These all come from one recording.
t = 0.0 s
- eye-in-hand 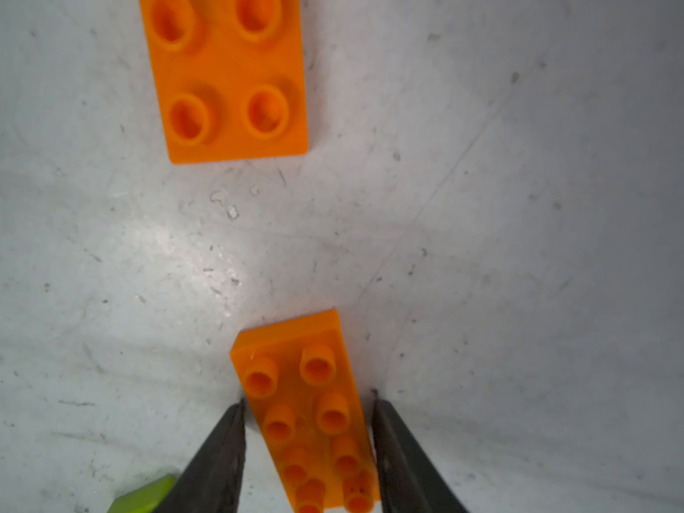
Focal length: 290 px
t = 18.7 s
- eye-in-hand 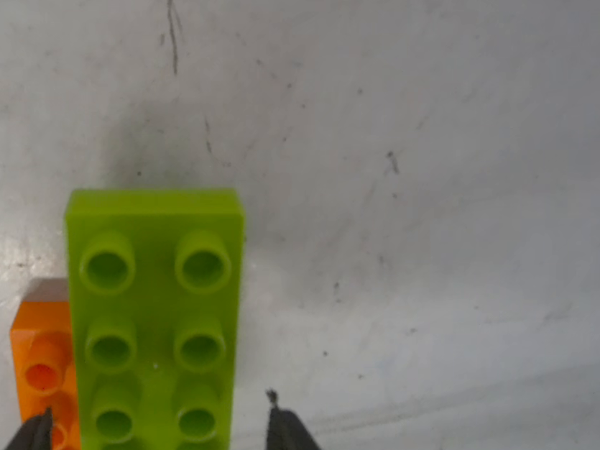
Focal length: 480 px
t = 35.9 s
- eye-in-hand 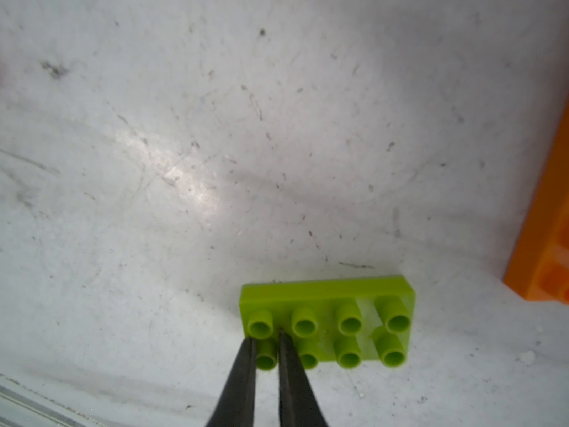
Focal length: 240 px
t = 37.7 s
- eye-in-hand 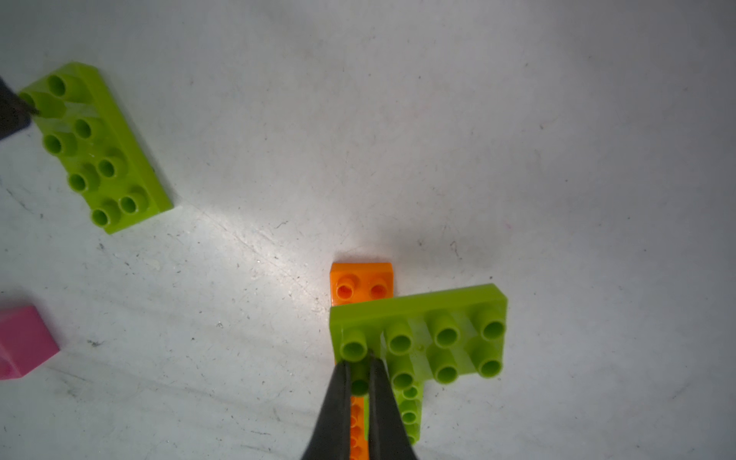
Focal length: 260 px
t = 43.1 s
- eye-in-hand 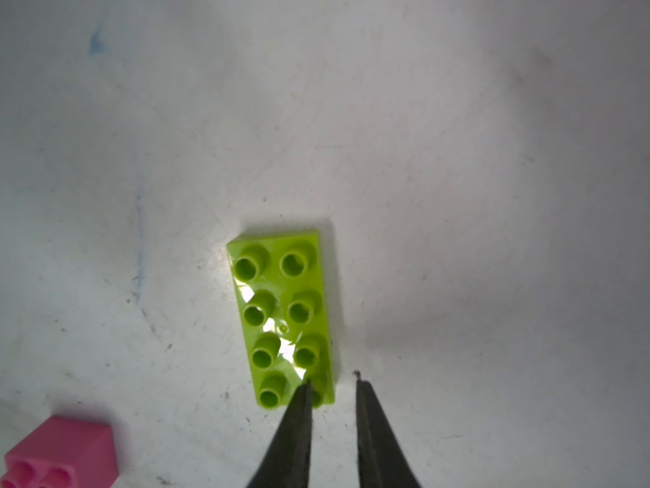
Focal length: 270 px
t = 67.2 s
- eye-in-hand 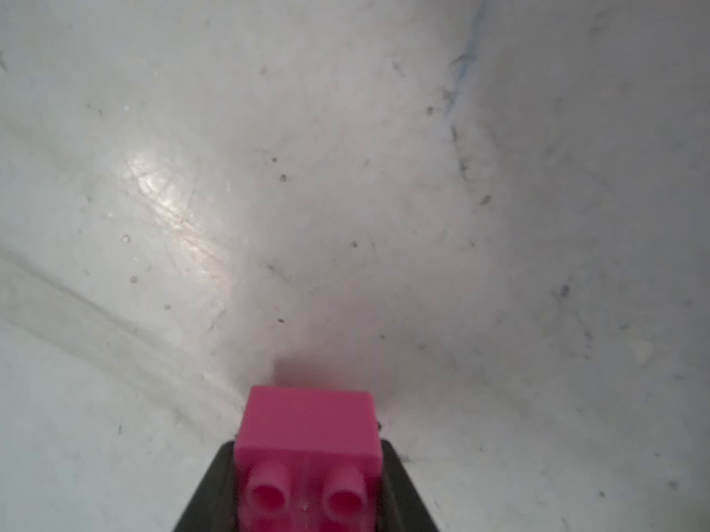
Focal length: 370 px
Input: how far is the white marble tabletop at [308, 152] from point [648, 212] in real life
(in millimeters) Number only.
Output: 82
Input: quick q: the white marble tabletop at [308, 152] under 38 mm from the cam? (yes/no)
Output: no
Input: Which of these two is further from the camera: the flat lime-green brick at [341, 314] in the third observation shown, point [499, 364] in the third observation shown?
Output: point [499, 364] in the third observation shown
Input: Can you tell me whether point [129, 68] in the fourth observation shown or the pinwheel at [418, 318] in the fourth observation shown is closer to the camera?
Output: pinwheel at [418, 318] in the fourth observation shown
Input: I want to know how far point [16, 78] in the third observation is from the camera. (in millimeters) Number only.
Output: 68
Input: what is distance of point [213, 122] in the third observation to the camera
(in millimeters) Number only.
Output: 73
